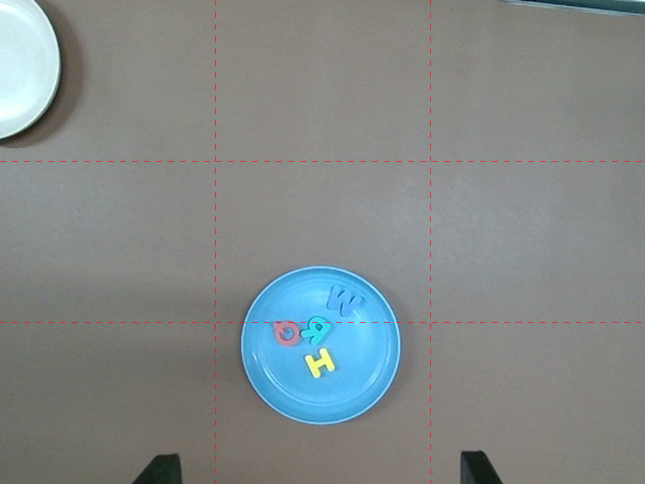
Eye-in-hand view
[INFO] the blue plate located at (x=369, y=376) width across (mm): 197
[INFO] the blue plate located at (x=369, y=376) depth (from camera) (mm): 601
